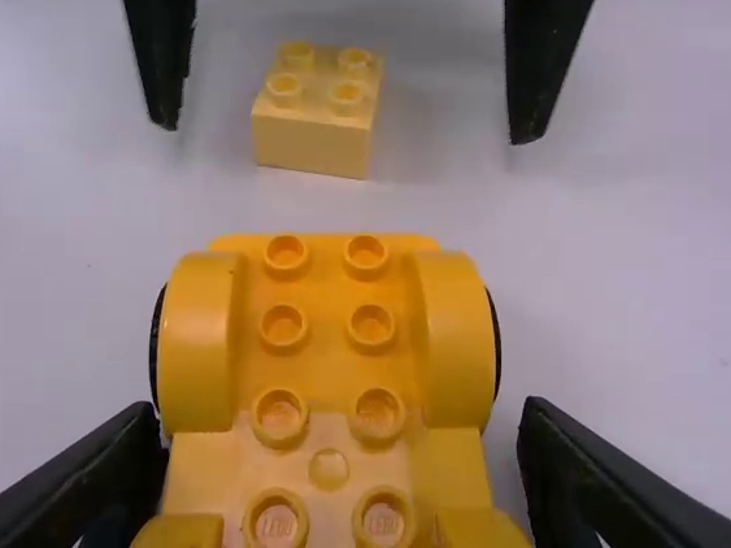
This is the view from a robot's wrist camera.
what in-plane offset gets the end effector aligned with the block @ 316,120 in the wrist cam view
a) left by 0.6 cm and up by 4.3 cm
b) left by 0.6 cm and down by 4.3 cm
a) left by 0.6 cm and up by 4.3 cm
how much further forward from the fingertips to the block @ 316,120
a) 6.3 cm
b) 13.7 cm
a) 6.3 cm
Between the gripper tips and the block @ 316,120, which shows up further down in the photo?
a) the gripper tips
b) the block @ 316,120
a) the gripper tips
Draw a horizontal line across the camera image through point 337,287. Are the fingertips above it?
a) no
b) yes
a) no
